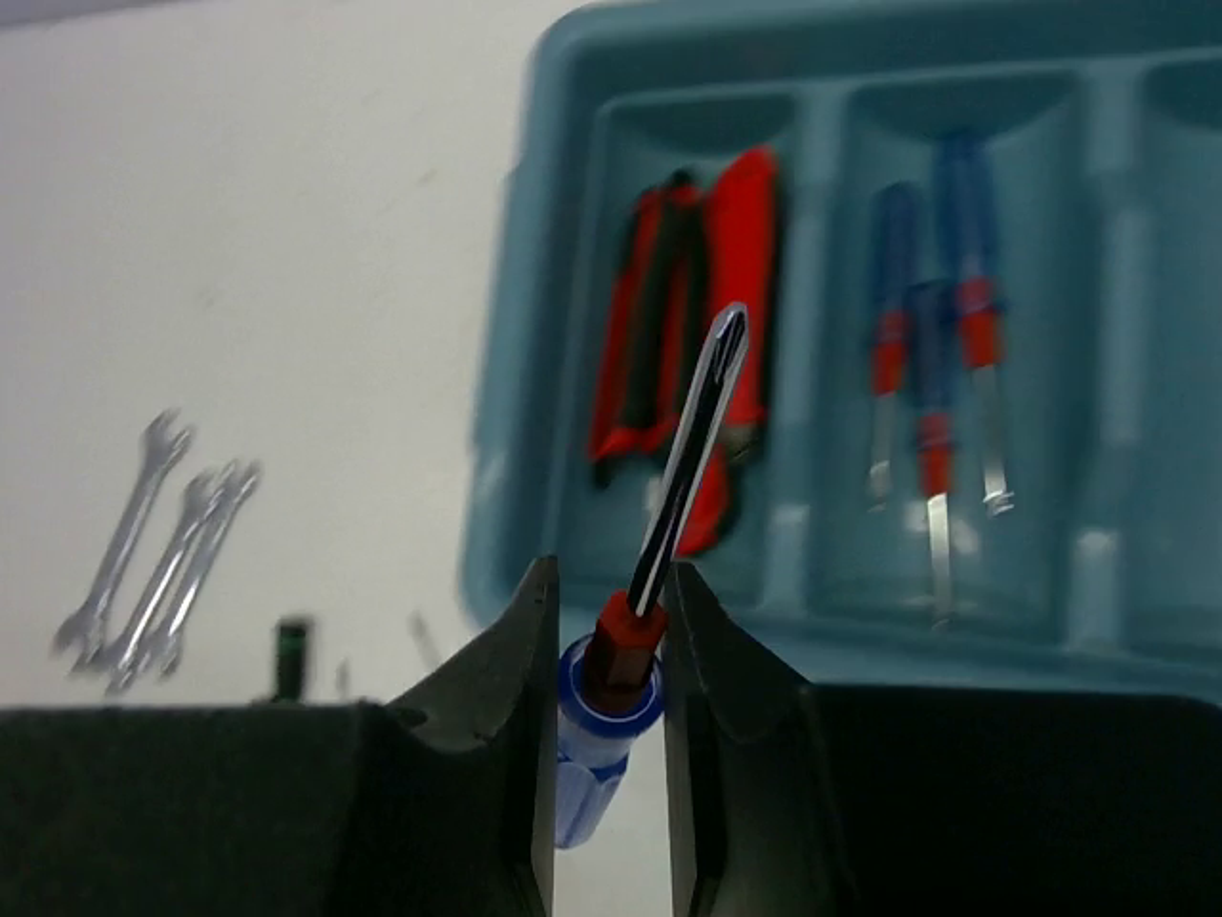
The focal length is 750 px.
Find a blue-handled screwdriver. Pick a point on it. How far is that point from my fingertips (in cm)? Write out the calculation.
Where the fingertips would meet: pixel (610, 582), depth ≈ 14.9 cm
Blue-handled screwdriver: pixel (961, 170), depth ≈ 36.6 cm
Ahead = object depth - fingertip depth = 36.6 - 14.9 = 21.7 cm
Right of the fingertips ≈ 16.9 cm
Down from the fingertips ≈ -16.7 cm
Distance = sqrt(ahead^2 + right^2 + down^2) = sqrt(21.7^2 + 16.9^2 + (-16.7)^2) = 32.2 cm
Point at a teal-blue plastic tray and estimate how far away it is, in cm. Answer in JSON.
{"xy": [1089, 587], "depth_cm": 28.8}
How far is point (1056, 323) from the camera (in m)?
0.333
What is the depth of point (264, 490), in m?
0.476
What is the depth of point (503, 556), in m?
0.327
